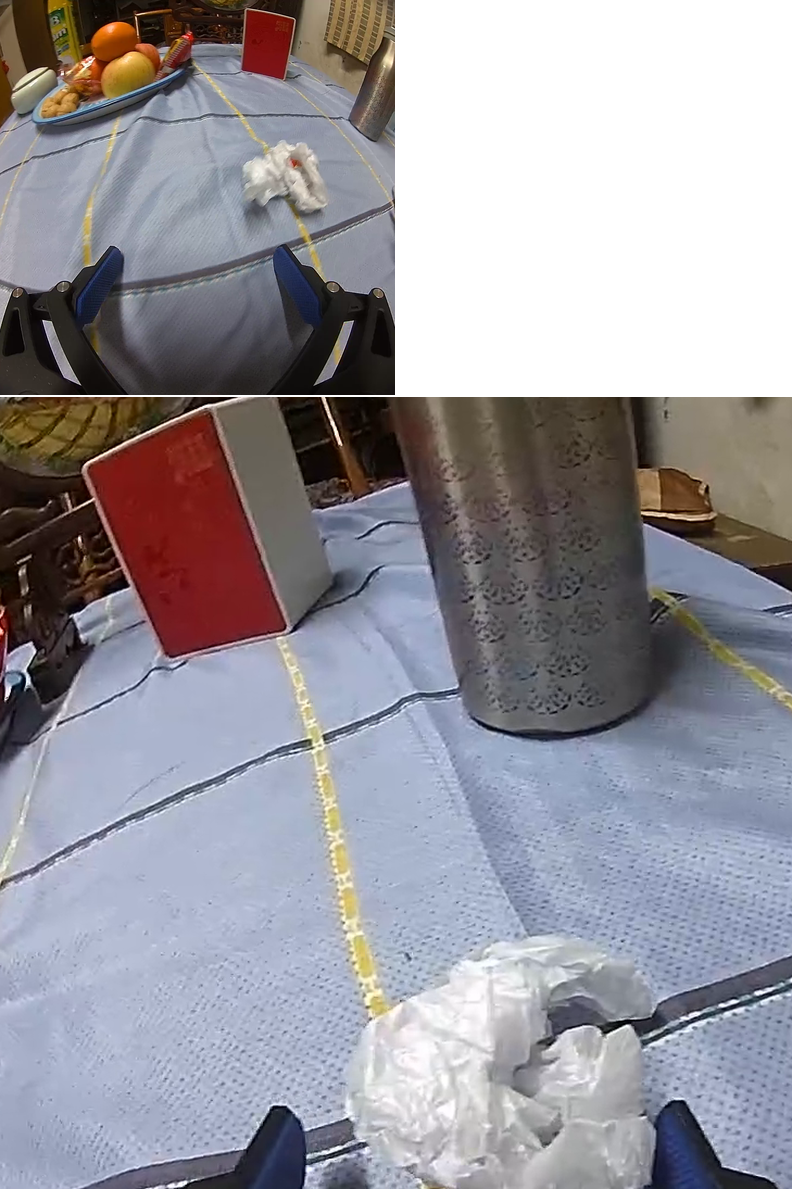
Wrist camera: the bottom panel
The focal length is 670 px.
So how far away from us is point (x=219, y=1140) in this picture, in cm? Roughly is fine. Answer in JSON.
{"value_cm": 14}
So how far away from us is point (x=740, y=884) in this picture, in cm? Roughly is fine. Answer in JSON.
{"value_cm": 15}
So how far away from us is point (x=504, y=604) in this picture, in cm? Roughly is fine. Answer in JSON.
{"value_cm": 21}
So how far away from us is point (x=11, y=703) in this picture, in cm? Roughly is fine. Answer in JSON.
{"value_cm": 42}
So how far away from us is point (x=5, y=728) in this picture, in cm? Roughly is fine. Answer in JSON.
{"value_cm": 41}
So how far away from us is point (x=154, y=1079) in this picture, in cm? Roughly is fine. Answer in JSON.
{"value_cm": 16}
